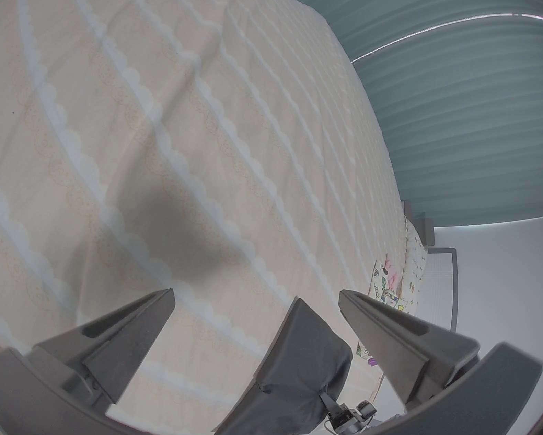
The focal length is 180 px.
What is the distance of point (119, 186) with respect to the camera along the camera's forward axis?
0.106 m

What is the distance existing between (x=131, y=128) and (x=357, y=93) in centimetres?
88.7

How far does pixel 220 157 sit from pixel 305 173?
15.2 cm

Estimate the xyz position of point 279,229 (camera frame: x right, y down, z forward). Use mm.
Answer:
(11, 15, 230)

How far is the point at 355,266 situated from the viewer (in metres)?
0.421

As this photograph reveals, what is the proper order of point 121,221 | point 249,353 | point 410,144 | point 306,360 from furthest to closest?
point 410,144 > point 306,360 > point 249,353 > point 121,221

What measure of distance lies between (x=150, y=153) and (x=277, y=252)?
179 mm

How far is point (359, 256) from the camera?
1.458 ft

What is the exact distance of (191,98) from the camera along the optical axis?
0.486 ft

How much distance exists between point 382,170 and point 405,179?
93.1cm

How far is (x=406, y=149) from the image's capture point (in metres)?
1.206

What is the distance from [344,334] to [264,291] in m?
0.329

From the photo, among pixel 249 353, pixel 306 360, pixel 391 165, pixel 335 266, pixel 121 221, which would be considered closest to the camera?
pixel 121 221

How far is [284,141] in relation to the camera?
9.72 inches

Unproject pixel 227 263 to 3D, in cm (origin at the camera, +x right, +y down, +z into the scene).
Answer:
(-4.4, 4.6, 17.5)

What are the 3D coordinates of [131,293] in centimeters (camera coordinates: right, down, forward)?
(-10.8, 6.2, 10.9)

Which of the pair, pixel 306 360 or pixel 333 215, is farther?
pixel 333 215

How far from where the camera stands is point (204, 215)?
6.26 inches

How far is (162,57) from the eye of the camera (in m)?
0.121

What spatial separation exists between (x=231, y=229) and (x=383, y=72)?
149.6 cm

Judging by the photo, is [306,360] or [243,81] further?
[306,360]

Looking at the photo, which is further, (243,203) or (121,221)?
(243,203)

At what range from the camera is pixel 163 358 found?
0.119 meters
